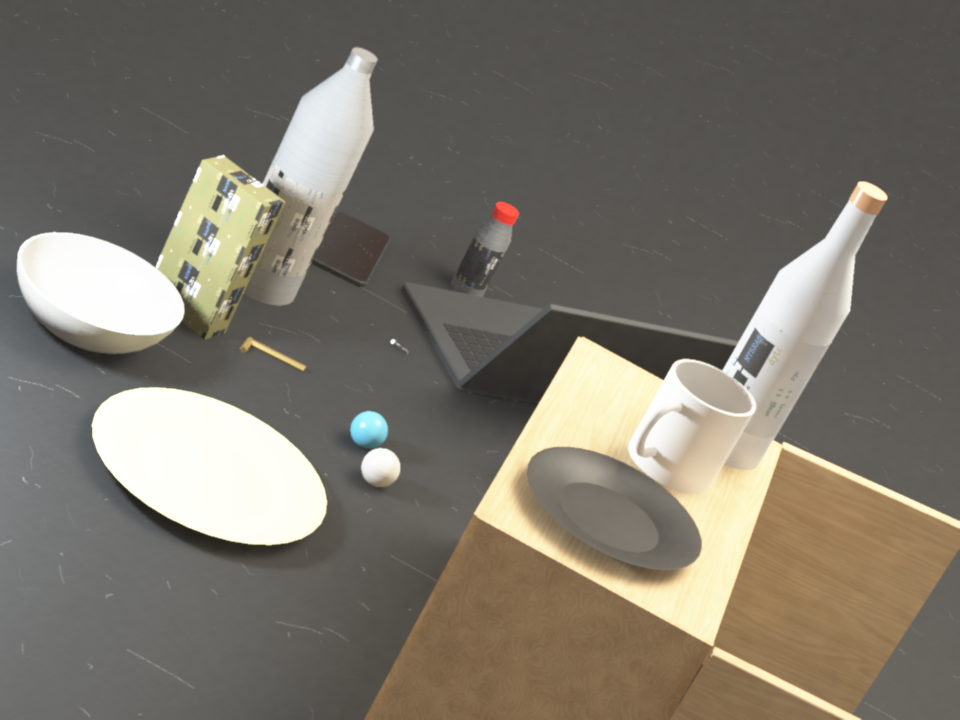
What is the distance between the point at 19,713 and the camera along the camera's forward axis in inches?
83.75

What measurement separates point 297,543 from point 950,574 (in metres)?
0.947

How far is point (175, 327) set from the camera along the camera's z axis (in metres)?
2.667

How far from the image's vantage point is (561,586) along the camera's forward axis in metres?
2.172

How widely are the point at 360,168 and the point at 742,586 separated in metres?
0.972

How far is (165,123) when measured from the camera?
320.1 cm

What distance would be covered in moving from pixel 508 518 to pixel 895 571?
0.572 m

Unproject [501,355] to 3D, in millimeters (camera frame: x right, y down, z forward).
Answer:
(24, -5, 2879)

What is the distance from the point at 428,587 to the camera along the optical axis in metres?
2.563

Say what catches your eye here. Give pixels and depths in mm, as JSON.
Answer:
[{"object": "bottle", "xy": [485, 251], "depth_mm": 3127}, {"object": "box", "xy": [217, 243], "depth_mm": 2750}]

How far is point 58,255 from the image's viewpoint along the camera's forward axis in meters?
2.725

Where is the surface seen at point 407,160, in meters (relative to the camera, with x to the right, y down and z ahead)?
(-0.098, -0.269, 3.430)

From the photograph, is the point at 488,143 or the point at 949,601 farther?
the point at 488,143

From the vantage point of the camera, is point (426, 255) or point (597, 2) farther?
point (597, 2)

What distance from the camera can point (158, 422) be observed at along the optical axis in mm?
2589

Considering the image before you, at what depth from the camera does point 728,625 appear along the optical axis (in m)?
2.638

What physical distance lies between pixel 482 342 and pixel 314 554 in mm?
585

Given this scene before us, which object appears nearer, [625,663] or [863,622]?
[625,663]
